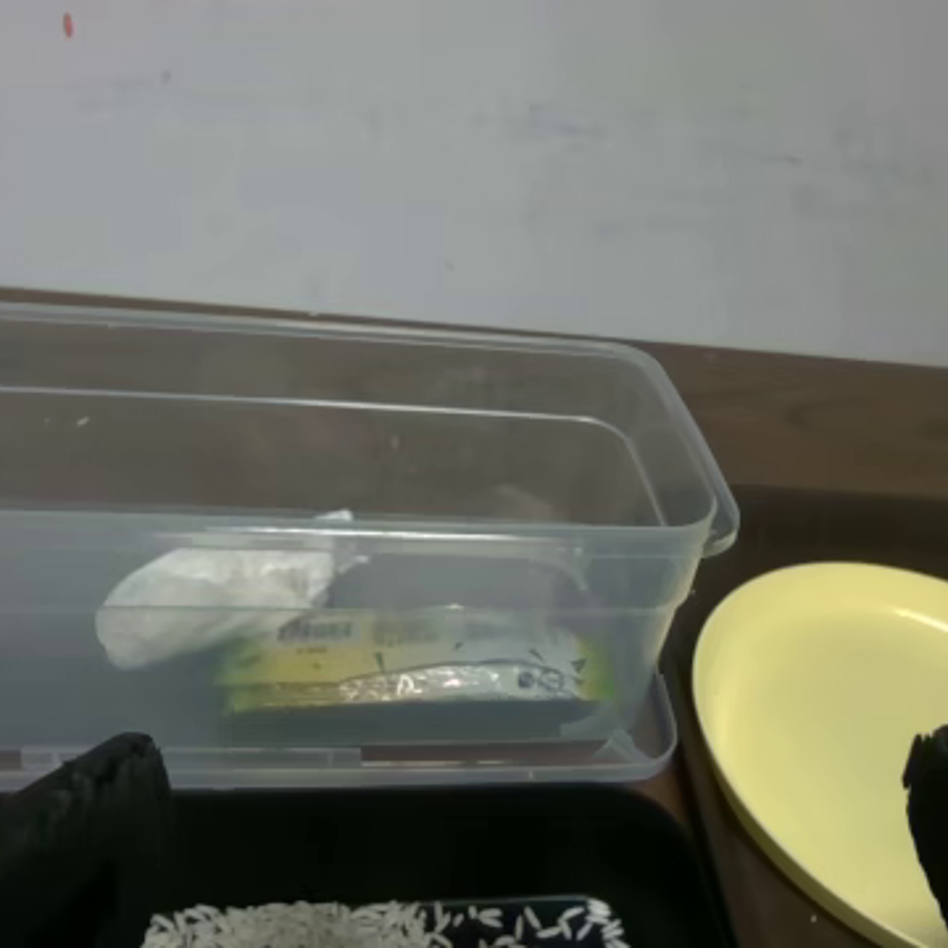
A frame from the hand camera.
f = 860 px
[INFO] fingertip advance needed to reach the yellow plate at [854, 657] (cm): 21.6
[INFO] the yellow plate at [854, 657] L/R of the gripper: right
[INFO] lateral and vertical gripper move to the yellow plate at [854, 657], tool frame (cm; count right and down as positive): 13.3, 15.2
